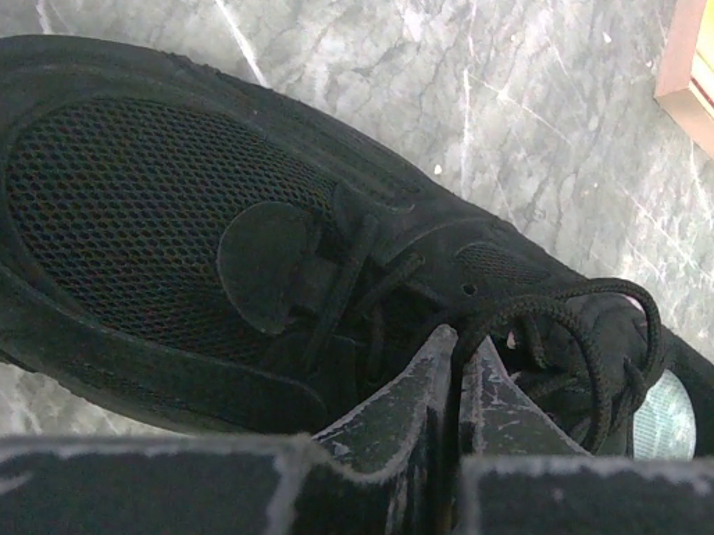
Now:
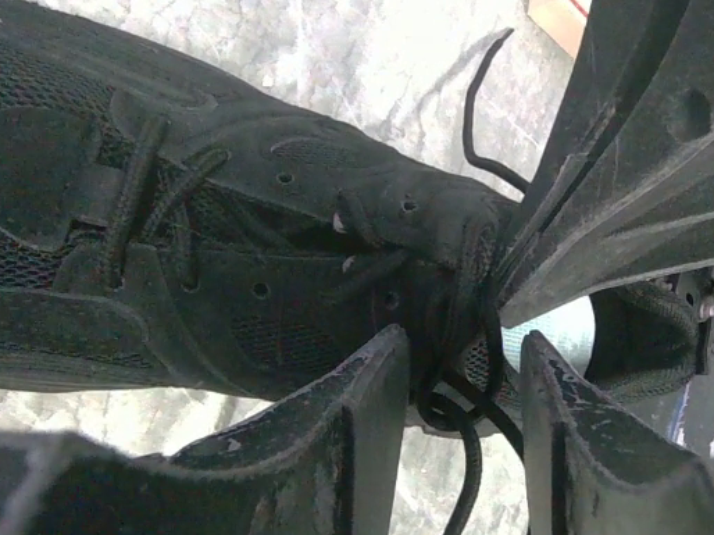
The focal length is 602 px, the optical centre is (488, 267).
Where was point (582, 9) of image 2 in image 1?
[708, 97]
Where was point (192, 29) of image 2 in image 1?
[382, 124]
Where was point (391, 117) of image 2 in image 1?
[535, 199]
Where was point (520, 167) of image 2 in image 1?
[639, 244]
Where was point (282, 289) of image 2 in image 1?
hidden
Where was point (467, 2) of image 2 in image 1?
[603, 88]
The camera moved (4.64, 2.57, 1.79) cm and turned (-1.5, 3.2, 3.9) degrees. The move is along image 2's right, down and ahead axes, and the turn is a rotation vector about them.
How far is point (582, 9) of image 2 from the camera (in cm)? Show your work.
Match in image 1: (708, 97)
Lens distortion: small
Corrected for the turn = (708, 97) rotated by (1.5, -3.2, -3.9) degrees = (660, 70)
Parallax in x = 660 − 582 = 78 px
Pixels from centre = 660 − 488 = 172 px
Depth = (focal length × move right − pixels from centre × move ahead) / parallax = (602 × 4.64 − 172 × 1.79) / 78 = (2793.28 − 307.88) / 78 = 2485.4 / 78 = 31.9 cm
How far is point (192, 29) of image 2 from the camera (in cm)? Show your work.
Match in image 1: (382, 124)
Lens distortion: small
Corrected for the turn = (382, 124) rotated by (1.5, -3.2, -3.9) degrees = (336, 114)
Parallax in x = 336 − 192 = 144 px
Pixels from centre = 336 − 488 = -152 px
Depth = (focal length × move right − pixels from centre × move ahead) / parallax = (602 × 4.64 − (-152) × 1.79) / 144 = (2793.28 − (-272.08)) / 144 = 3065.36 / 144 = 21.3 cm
